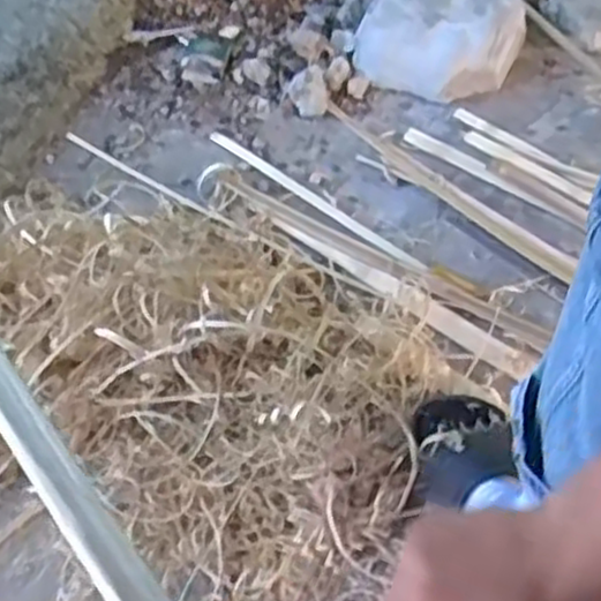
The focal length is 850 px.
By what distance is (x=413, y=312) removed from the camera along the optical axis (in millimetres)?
1003

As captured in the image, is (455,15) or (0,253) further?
(455,15)

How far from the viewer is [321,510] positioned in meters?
0.836

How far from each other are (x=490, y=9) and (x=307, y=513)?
841 mm

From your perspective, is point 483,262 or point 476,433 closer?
point 476,433

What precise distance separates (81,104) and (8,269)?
419 millimetres

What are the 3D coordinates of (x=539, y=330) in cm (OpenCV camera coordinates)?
(27.4, 3.4, 95.8)

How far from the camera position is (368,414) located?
0.915 meters

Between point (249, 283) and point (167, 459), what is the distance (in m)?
0.208

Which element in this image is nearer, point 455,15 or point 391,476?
point 391,476

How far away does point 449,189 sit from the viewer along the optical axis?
110.6 cm

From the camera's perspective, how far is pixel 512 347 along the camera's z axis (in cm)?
95.1

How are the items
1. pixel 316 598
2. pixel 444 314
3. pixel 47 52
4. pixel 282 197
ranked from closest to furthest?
pixel 316 598
pixel 444 314
pixel 282 197
pixel 47 52

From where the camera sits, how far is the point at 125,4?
149.6cm

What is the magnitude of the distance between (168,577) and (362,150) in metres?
0.674

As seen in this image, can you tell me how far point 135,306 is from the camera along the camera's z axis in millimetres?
938

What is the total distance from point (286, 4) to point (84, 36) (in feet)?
1.136

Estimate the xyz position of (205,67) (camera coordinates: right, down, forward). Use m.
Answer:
(-0.151, -0.375, 1.366)

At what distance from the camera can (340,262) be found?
3.517 ft

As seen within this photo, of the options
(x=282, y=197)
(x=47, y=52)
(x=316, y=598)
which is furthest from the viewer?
(x=47, y=52)

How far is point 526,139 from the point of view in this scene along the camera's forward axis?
1.210 metres

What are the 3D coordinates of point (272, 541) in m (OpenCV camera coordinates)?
(-0.025, 0.233, 0.841)

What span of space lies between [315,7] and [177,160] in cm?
41.6
